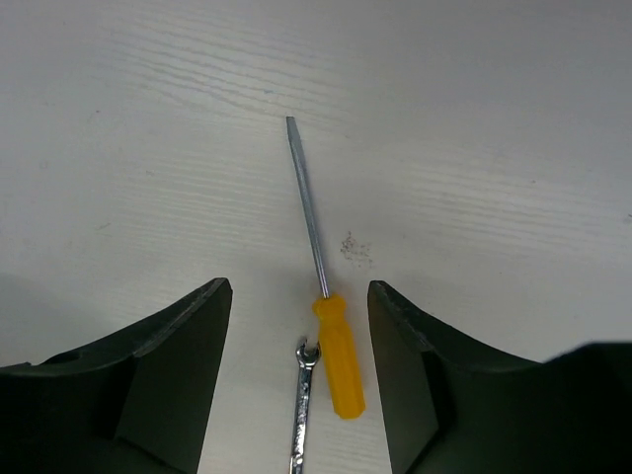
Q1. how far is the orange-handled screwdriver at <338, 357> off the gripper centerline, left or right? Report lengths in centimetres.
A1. right 1.9 centimetres

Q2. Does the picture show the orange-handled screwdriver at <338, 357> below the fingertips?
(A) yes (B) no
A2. A

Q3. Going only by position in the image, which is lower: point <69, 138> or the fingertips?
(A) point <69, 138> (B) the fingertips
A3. B

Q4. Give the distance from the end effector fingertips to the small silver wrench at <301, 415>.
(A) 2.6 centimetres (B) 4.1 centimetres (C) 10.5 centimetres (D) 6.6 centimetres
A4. C

